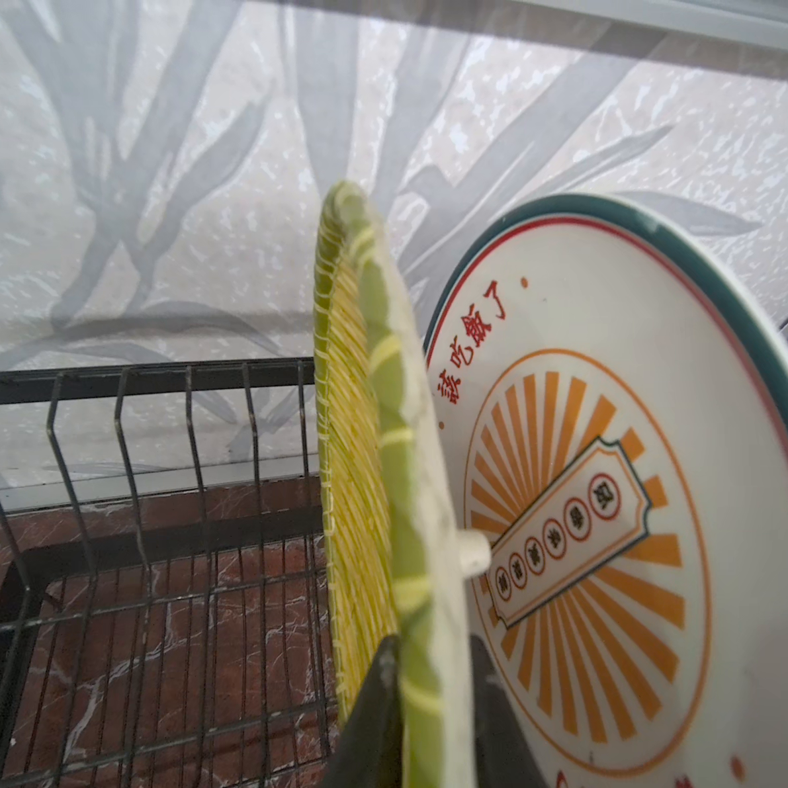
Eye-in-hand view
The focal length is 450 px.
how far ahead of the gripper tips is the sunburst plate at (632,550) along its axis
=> Estimated 0.7 inches.
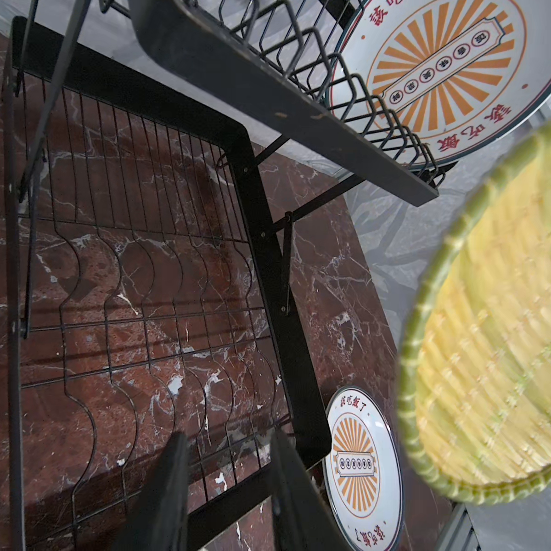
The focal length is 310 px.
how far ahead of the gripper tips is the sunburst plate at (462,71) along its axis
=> Estimated 8.9 inches.
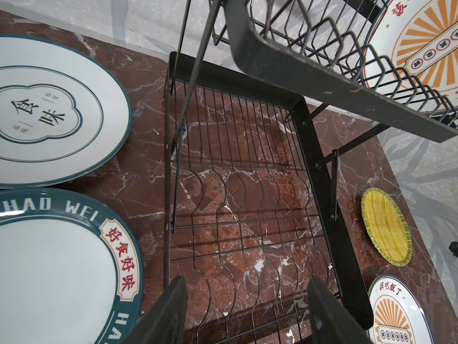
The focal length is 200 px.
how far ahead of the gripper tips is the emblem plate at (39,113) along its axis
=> Estimated 7.6 inches.
